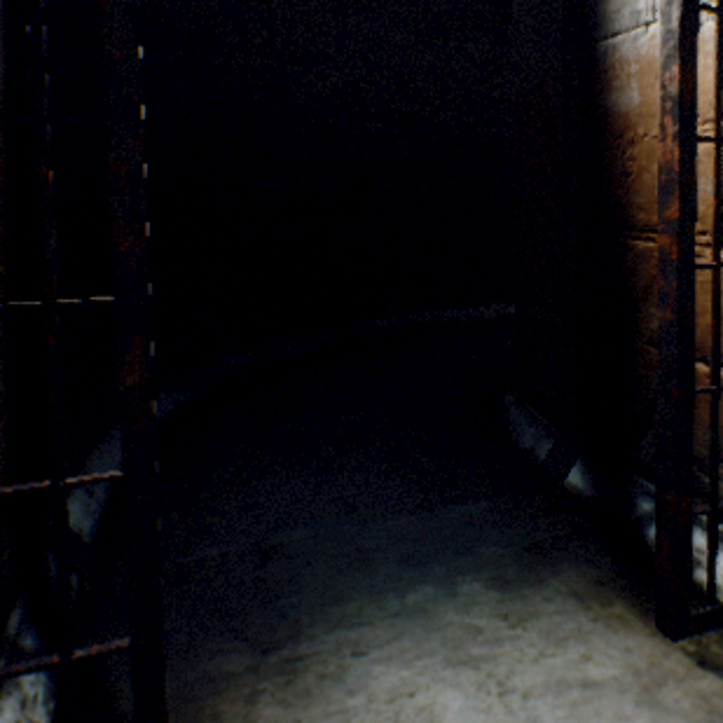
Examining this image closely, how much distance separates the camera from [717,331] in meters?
1.69

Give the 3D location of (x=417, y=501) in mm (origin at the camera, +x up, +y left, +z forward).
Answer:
(-475, -226, 2764)

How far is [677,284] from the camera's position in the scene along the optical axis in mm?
1600

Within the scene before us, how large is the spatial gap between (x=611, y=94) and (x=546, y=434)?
1354 mm

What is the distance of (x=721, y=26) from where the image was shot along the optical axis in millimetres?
1526

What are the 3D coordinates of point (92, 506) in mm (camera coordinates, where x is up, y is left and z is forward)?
(-440, 838, 2790)

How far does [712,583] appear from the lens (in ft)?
6.02

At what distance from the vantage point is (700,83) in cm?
183

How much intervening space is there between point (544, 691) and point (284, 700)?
0.56 m

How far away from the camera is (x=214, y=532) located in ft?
8.77

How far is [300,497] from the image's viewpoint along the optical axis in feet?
9.49

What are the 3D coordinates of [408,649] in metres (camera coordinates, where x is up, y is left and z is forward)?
(-0.67, -0.14, 1.94)

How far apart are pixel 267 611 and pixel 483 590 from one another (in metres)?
0.57

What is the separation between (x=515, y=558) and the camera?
7.57ft

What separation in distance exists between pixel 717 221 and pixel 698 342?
0.47 meters

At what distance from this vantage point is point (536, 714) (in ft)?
5.45
